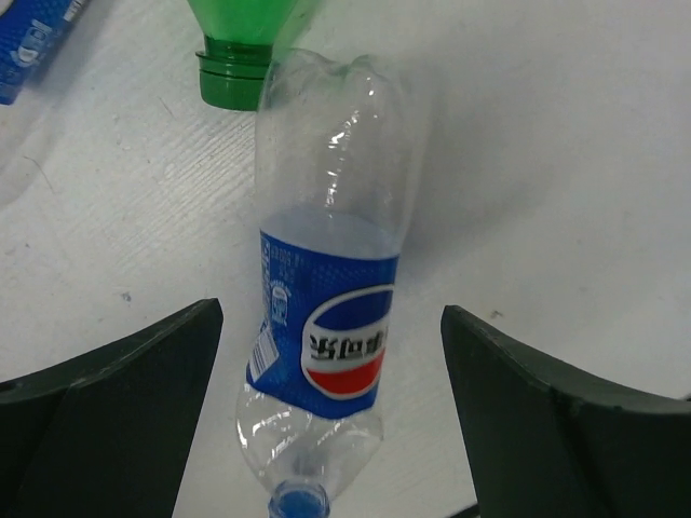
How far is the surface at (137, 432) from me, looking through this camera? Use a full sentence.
From the viewpoint of this photo, the surface at (137, 432) is 9.1 centimetres away.
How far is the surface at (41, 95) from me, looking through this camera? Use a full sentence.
From the viewpoint of this photo, the surface at (41, 95) is 18.5 centimetres away.
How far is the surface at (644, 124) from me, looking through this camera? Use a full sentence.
From the viewpoint of this photo, the surface at (644, 124) is 19.0 centimetres away.
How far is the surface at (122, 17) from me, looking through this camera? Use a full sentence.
From the viewpoint of this photo, the surface at (122, 17) is 17.6 centimetres away.
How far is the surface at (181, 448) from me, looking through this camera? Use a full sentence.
From the viewpoint of this photo, the surface at (181, 448) is 11.7 centimetres away.
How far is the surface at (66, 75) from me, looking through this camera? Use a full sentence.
From the viewpoint of this photo, the surface at (66, 75) is 18.3 centimetres away.
